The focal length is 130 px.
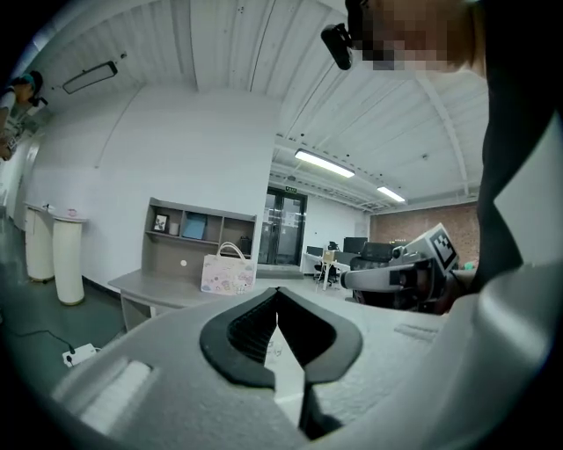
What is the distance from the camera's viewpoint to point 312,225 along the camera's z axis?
4492 mm

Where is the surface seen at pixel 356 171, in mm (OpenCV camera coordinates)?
(1816, -1235, 2817)

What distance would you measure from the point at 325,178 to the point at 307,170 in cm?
57.7

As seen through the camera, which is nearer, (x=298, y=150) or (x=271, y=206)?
(x=298, y=150)

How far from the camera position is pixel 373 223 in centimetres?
513.6

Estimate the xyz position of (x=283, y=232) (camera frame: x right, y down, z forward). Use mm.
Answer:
(79, 311, 4257)

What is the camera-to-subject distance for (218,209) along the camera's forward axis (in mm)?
1088

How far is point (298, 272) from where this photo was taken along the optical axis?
158.69 inches

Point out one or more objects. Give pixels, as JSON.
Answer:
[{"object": "desk", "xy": [158, 286]}]

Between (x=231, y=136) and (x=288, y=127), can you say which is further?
(x=288, y=127)

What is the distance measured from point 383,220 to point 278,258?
457.8cm

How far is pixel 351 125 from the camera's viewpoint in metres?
1.65

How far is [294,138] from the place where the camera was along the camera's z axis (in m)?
2.21

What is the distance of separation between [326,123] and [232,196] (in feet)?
6.09

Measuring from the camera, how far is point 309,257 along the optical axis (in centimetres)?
422.7

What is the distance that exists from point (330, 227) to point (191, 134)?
4.69m

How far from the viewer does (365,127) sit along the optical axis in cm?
162.0

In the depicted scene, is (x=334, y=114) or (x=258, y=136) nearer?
(x=258, y=136)
